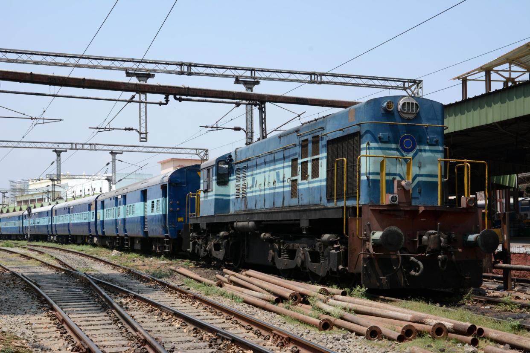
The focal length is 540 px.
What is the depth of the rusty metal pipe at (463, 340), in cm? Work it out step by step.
Edge pixels: (448, 333), (478, 343)
Real span ≈ 39.1 cm
Span in pixels = √((478 - 448)² + (343 - 333)²) = 32 px
Depth = focal length · real span / span in pixels = 540 · 39.1 / 32 = 659.8 cm
